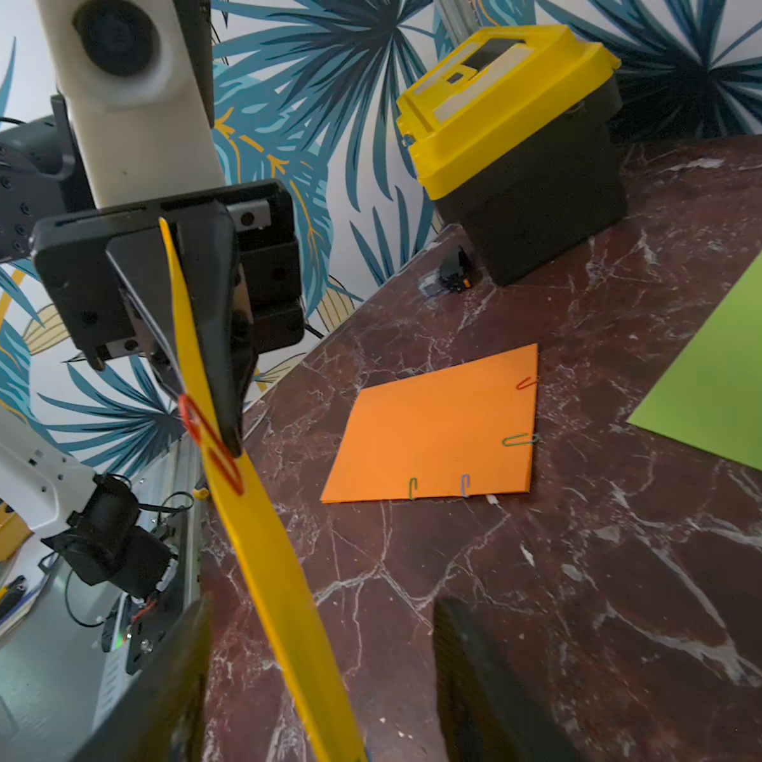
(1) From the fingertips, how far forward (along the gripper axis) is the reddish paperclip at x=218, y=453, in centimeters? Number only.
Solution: 1.8
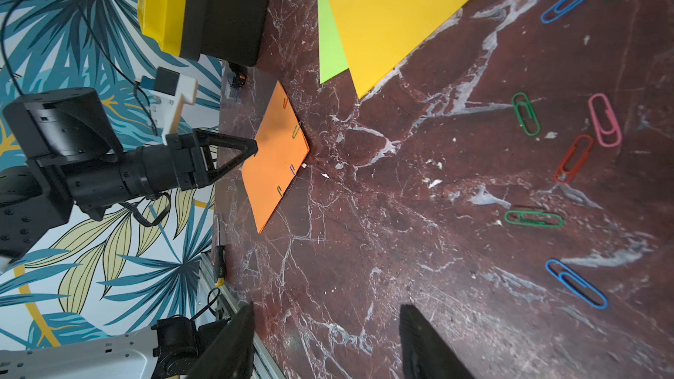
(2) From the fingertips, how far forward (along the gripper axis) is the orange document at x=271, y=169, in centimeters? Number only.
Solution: 32.4
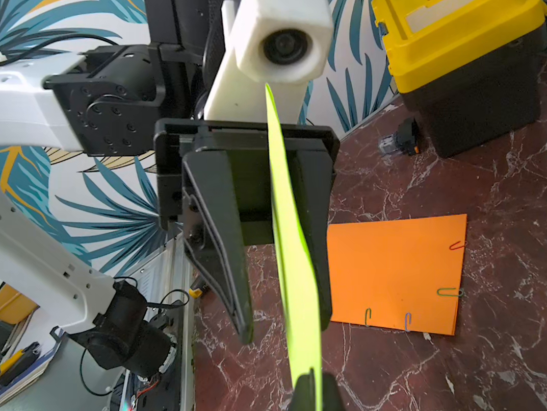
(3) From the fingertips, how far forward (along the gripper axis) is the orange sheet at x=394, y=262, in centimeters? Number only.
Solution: 29.8
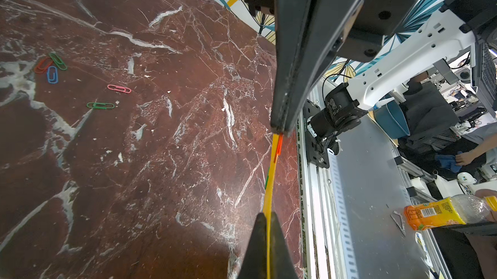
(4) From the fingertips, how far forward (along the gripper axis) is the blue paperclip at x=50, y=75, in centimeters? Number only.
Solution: 17.2
